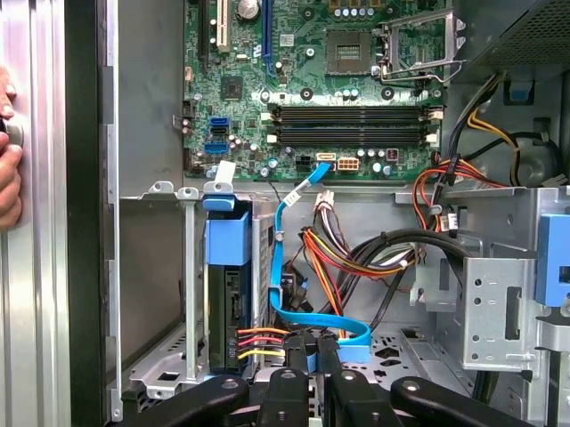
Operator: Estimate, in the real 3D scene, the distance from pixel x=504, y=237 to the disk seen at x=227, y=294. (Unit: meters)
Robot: 0.172 meters
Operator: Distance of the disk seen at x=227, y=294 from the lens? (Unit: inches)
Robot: 8.3 inches
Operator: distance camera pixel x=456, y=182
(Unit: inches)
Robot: 11.5 inches
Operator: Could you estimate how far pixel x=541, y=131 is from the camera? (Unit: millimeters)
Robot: 322 millimeters
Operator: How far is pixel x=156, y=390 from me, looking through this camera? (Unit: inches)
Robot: 8.3 inches
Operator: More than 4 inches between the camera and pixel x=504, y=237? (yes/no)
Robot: yes
